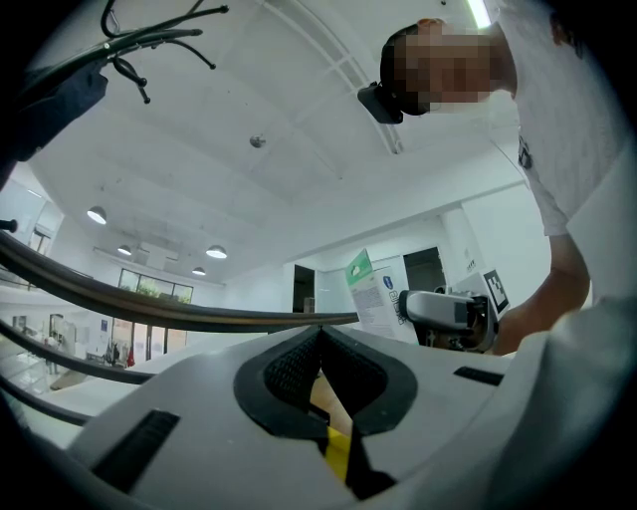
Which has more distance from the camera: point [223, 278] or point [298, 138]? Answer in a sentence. Comparing point [223, 278] and point [298, 138], the more distant object is point [223, 278].
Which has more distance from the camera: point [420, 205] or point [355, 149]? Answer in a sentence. Comparing point [420, 205] and point [355, 149], the more distant object is point [355, 149].
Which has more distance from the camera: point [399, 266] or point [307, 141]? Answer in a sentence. Comparing point [399, 266] and point [307, 141], the more distant object is point [399, 266].
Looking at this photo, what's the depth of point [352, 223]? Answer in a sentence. The camera is separated from point [352, 223] by 262 centimetres.
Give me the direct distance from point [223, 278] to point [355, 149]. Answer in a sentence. The Euclidean distance from point [223, 278] to point [355, 149] measures 672 centimetres.
